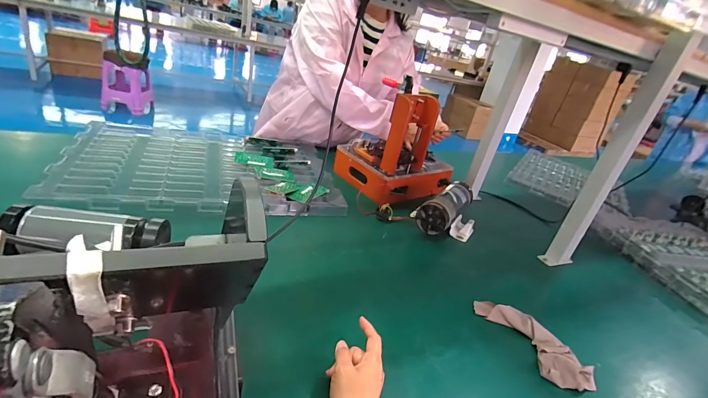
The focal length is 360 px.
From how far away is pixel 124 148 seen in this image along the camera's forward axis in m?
0.937

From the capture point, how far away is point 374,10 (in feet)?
3.531

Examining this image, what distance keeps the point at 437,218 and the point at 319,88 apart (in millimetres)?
541

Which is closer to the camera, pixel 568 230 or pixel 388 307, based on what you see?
pixel 388 307

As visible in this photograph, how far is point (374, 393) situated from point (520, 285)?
57.9 cm

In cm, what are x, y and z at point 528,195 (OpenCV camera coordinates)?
(64.3, -1.3, 130.7)

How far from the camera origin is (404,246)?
2.819ft

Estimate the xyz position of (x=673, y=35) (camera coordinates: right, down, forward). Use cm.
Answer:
(60.2, -30.8, 66.8)

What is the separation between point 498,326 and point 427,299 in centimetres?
13.4

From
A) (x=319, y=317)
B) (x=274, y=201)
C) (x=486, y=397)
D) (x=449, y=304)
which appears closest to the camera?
(x=486, y=397)

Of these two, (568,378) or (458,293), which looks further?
(458,293)

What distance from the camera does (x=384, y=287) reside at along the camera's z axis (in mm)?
700

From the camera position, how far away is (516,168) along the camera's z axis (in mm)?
1510

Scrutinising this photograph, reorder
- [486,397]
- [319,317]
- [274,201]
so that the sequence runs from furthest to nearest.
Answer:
1. [274,201]
2. [319,317]
3. [486,397]

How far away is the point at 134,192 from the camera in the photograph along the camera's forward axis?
0.781m

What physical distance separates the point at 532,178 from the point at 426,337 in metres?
1.127

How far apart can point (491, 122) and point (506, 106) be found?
2.40 inches

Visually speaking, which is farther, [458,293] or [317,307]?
[458,293]

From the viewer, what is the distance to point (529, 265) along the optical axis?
35.60 inches

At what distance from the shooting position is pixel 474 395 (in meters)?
0.527

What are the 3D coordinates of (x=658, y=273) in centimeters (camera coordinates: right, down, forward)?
(80.0, 19.5, 93.1)

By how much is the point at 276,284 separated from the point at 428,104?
63.4 centimetres

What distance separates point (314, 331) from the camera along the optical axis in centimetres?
57.2
